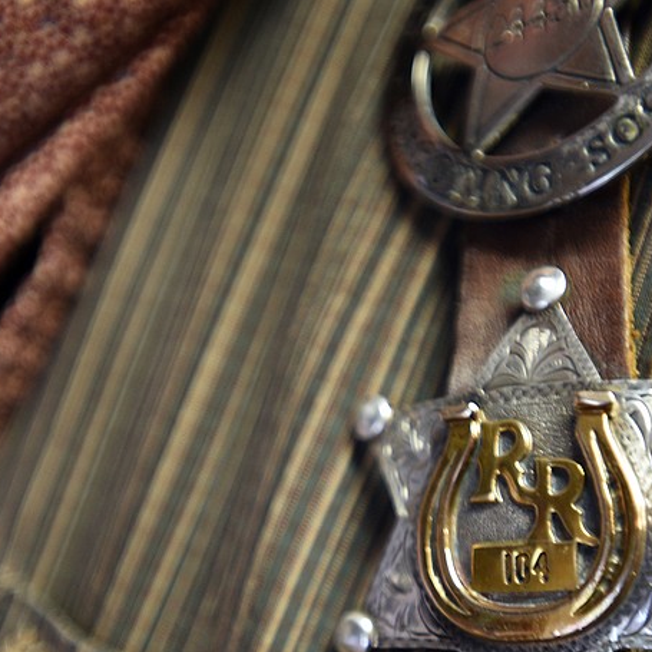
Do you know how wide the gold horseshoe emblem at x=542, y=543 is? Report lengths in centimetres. Approx. 3.2 cm
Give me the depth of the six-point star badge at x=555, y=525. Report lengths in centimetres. Approx. 18.2 cm
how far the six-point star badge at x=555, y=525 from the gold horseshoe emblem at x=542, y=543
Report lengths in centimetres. Approx. 0.3 cm
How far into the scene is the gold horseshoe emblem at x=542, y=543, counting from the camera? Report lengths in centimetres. Approx. 18.2 cm
